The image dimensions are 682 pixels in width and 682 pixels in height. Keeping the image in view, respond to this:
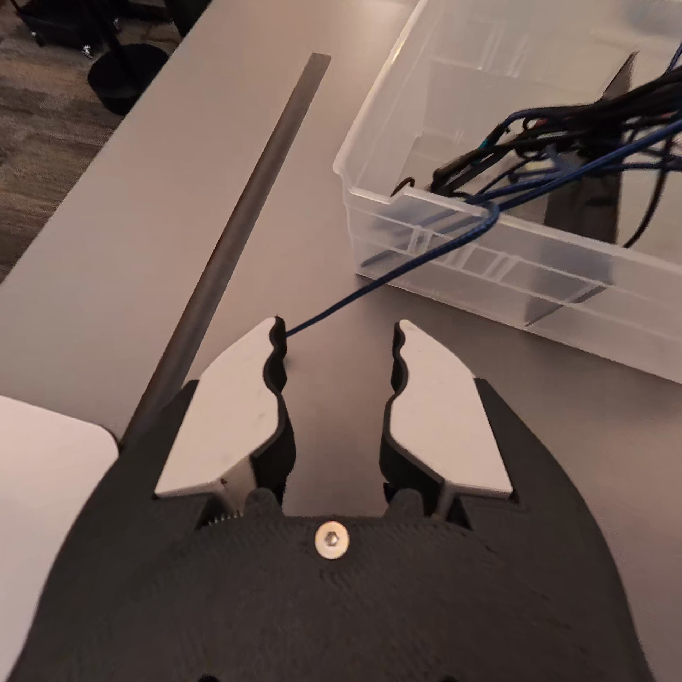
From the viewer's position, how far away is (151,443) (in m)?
0.071

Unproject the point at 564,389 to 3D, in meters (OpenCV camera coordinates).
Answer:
(0.157, 0.034, 0.201)

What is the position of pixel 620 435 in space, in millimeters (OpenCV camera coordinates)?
(186, 63, 190)

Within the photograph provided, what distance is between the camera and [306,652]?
0.039m

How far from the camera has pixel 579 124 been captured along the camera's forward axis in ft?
0.516

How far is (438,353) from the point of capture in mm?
102

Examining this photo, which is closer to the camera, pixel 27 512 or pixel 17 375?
pixel 27 512

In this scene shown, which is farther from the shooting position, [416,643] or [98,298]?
[98,298]

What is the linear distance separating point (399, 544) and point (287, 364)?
6.64 inches

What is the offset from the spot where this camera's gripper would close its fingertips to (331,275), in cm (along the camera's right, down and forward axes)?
(-0.8, -4.4, 9.0)

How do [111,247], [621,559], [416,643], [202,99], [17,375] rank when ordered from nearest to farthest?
[416,643], [621,559], [17,375], [111,247], [202,99]

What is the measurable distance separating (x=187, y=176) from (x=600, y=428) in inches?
15.42

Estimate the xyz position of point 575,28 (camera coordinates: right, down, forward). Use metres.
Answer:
(0.165, -0.220, 0.201)

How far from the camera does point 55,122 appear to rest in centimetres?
131.5

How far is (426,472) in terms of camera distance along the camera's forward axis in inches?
2.54

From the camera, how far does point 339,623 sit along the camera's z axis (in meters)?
0.041

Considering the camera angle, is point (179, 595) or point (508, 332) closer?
point (179, 595)

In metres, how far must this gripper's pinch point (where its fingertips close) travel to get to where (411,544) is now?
0.105

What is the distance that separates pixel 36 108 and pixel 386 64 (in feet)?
6.888

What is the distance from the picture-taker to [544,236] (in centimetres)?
12.5

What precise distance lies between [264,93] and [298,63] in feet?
0.198

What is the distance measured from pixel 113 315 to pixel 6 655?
20.2cm

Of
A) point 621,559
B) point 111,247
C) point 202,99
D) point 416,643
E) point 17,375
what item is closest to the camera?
point 416,643

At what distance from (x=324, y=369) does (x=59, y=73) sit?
228.7 cm

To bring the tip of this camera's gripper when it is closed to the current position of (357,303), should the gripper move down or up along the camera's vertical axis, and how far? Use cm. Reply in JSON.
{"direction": "up", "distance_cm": 2.0}

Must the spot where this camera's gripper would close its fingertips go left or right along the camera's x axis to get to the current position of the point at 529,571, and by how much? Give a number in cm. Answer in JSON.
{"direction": "right", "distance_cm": 3.3}

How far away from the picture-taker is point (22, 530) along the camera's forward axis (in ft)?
0.571
